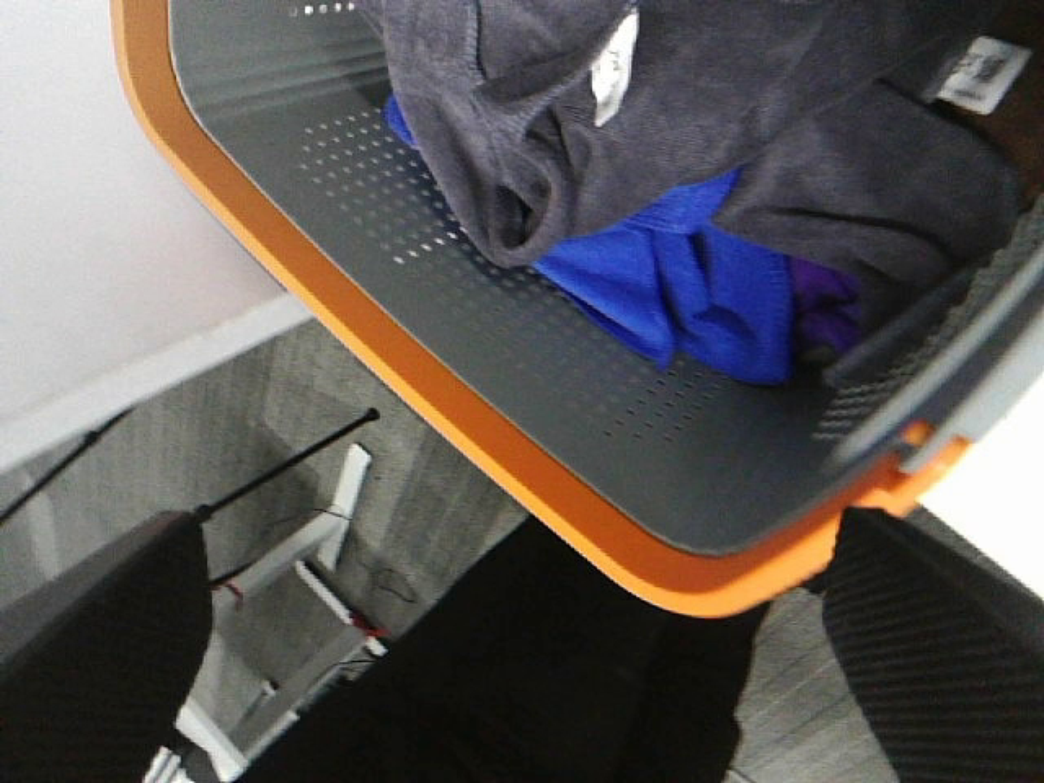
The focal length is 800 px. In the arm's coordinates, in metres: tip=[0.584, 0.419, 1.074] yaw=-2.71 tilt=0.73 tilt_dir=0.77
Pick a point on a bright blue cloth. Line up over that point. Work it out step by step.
Bright blue cloth: at (685, 278)
Going straight down, the gripper lands at: (1011, 118)
Gap right in the picture ≈ -0.107 m
Gap up in the picture ≈ -0.095 m
Picture right, in the arm's axes = (cos(yaw), sin(yaw)) = (cos(-2.71), sin(-2.71)) = (-0.908, -0.418)
Picture up, in the arm's axes = (-sin(yaw), cos(yaw)) = (0.418, -0.908)
Move = gap right × picture right + gap up × picture up = -0.107 × (-0.908, -0.418) + (-0.095) × (0.418, -0.908) = (0.057, 0.131) m
Goal = tip + move = (0.584, 0.419) + (0.057, 0.131) = (0.641, 0.550) m
Length of the move = √(0.057² + 0.131²) = 0.143 m
Lined up before the move (within 0.02 m)? 0.143 ≥ 0.02, so no
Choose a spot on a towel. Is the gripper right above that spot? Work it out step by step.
Towel: at (718, 97)
Going straight down, the gripper lands at: (1011, 118)
Gap right in the picture ≈ -0.088 m
Gap up in the picture ≈ 0.005 m
Picture right, in the arm's axes = (cos(yaw), sin(yaw)) = (cos(-2.71), sin(-2.71)) = (-0.908, -0.418)
Picture up, in the arm's axes = (-sin(yaw), cos(yaw)) = (0.418, -0.908)
Move = gap right × picture right + gap up × picture up = -0.088 × (-0.908, -0.418) + 0.005 × (0.418, -0.908) = (0.082, 0.032) m
Goal = tip + move = (0.584, 0.419) + (0.082, 0.032) = (0.666, 0.451) m
Length of the move = √(0.082² + 0.032²) = 0.088 m
Lined up (within 0.02 m)? 0.088 ≥ 0.02, so no
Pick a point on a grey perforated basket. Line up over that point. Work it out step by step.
Grey perforated basket: at (490, 442)
Going straight down, the gripper lands at: (1011, 118)
Gap right in the picture ≈ -0.121 m
Gap up in the picture ≈ -0.127 m
Picture right, in the arm's axes = (cos(yaw), sin(yaw)) = (cos(-2.71), sin(-2.71)) = (-0.908, -0.418)
Picture up, in the arm's axes = (-sin(yaw), cos(yaw)) = (0.418, -0.908)
Move = gap right × picture right + gap up × picture up = -0.121 × (-0.908, -0.418) + (-0.127) × (0.418, -0.908) = (0.057, 0.166) m
Goal = tip + move = (0.584, 0.419) + (0.057, 0.166) = (0.641, 0.585) m
Length of the move = √(0.057² + 0.166²) = 0.176 m
Lined up before the move (within 0.02 m)? 0.176 ≥ 0.02, so no
